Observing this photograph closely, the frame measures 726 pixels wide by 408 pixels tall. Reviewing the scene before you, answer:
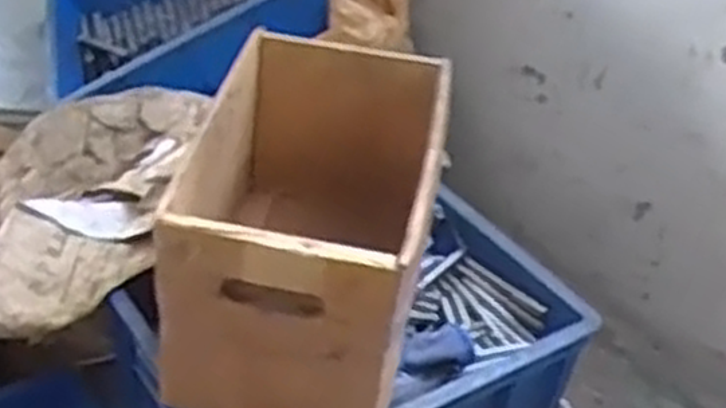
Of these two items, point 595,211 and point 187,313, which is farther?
point 595,211

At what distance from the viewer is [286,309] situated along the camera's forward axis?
2.468ft

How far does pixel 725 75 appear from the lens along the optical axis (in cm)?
121.8

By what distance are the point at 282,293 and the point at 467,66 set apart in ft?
2.765

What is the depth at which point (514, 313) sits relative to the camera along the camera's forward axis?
3.471ft

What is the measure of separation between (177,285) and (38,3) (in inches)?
36.25

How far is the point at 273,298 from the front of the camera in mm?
750

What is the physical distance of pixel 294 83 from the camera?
999mm

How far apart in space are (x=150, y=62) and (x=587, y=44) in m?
0.558

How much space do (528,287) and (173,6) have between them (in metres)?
0.723

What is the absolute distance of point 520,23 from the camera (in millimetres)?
1426

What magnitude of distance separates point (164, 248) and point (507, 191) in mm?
844

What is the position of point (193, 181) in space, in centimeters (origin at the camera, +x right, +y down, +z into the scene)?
(-13.6, -1.8, 80.6)

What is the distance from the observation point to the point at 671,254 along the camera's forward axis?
134.1 centimetres

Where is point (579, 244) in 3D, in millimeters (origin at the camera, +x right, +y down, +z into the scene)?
(293, 56, 1440)

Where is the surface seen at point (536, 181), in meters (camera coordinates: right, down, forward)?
(0.242, -0.031, 1.481)

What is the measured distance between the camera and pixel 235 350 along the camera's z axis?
782 millimetres

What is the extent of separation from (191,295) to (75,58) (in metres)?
0.796

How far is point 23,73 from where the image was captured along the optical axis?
4.986ft
